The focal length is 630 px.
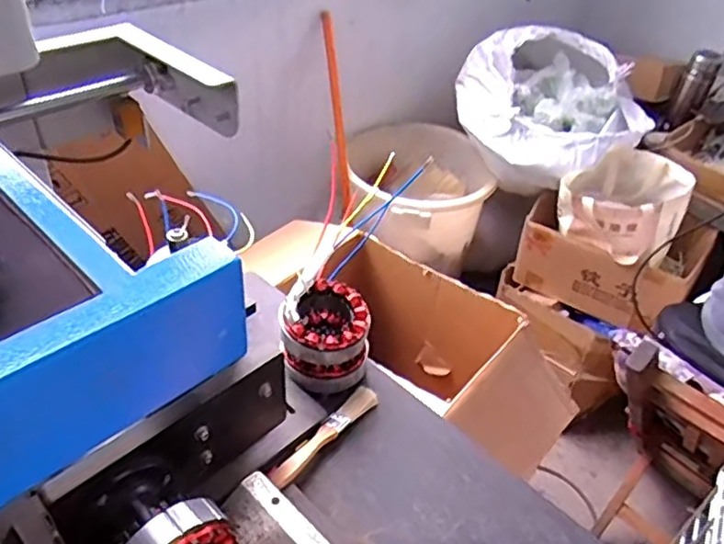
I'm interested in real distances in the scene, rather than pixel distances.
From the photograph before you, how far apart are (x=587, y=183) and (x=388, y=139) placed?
0.552 m

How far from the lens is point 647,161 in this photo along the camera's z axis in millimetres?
1333

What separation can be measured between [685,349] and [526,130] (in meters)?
0.597

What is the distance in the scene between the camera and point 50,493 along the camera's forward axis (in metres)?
0.395

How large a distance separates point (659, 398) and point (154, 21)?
1.088m

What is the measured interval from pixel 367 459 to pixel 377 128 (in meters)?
1.213

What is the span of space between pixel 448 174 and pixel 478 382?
81.9 cm

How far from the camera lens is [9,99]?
477 millimetres

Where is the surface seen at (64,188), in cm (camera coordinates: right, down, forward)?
(-58.5, -16.4, 123.3)

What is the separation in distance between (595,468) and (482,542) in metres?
1.039

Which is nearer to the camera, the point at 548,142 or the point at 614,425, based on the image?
the point at 548,142

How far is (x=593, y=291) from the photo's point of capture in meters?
1.382

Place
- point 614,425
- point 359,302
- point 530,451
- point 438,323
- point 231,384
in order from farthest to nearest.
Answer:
point 614,425 → point 438,323 → point 530,451 → point 359,302 → point 231,384

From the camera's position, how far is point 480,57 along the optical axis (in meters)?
1.521

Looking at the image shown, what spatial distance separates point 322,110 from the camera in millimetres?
1501

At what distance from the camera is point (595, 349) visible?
1382 mm

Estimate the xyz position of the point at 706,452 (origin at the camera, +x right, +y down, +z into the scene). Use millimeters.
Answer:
(568, 298, 1036)

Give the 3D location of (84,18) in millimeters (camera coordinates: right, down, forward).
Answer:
(-487, -445, 1101)

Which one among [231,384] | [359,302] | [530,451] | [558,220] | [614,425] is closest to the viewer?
[231,384]

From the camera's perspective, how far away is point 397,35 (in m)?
1.669

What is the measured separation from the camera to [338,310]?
0.660 meters

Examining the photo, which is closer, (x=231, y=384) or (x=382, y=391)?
(x=231, y=384)

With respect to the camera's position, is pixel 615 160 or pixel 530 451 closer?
pixel 530 451
